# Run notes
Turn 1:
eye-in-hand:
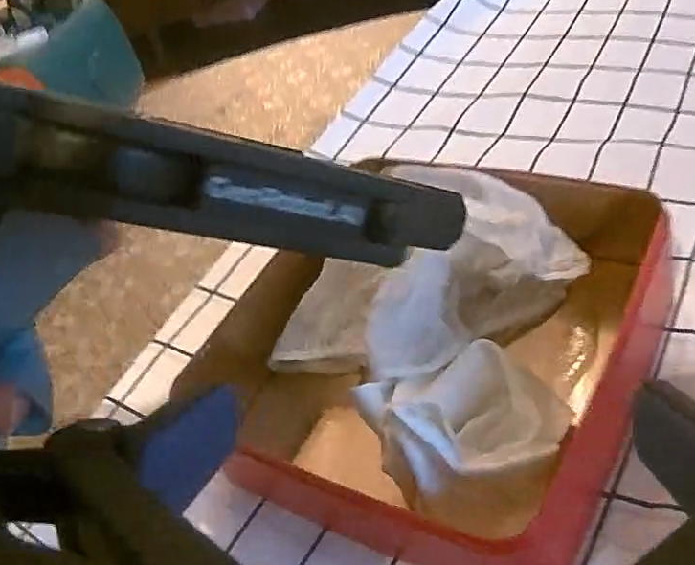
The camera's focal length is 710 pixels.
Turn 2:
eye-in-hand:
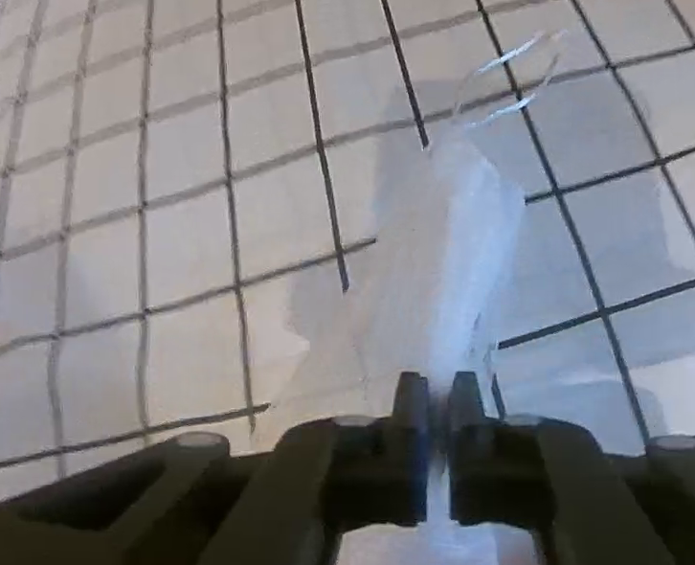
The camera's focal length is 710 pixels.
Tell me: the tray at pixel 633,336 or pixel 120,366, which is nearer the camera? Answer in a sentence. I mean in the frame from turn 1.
The tray at pixel 633,336 is closer to the camera.
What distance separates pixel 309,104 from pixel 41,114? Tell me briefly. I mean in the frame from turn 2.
Looks like 14.1 cm.
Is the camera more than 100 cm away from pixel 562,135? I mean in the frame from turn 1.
no
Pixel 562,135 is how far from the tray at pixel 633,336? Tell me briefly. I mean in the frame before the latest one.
Estimated: 23.2 cm.
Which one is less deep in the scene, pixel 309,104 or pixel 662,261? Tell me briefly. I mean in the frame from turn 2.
Pixel 662,261, it seems.
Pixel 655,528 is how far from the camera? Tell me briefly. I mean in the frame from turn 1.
About 27.0 cm.
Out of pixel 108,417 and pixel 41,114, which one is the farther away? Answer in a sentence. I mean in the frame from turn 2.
Pixel 41,114, it's more distant.
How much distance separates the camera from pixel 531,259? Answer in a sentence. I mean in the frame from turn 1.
I'd say 32.9 cm.
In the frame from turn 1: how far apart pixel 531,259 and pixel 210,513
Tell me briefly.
Best guess: 20.7 cm.
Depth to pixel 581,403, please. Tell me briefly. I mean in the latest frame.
About 19.1 cm.
